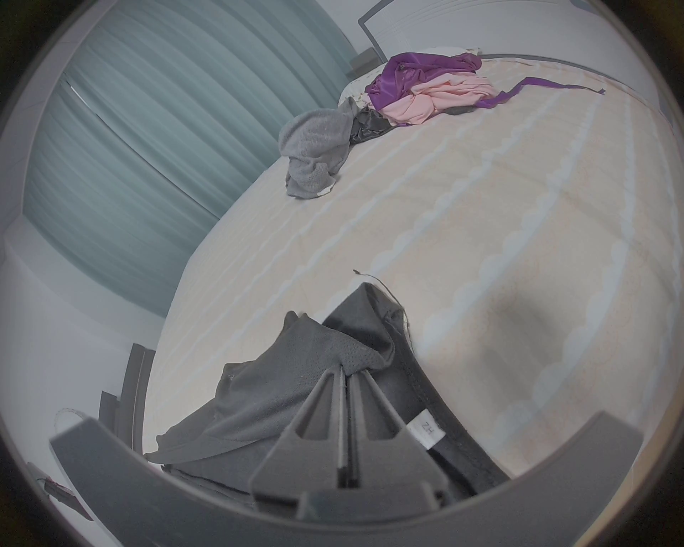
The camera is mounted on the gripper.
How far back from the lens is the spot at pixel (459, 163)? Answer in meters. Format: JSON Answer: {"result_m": 0.172}
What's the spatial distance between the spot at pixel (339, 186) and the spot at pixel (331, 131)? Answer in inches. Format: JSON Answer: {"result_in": 6.1}
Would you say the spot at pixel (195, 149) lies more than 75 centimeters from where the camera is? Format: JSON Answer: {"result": true}
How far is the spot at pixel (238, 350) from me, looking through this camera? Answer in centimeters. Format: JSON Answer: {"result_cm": 22.3}
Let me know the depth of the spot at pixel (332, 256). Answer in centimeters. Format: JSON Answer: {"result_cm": 21.0}
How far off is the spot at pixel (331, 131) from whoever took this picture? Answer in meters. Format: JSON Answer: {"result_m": 0.326}
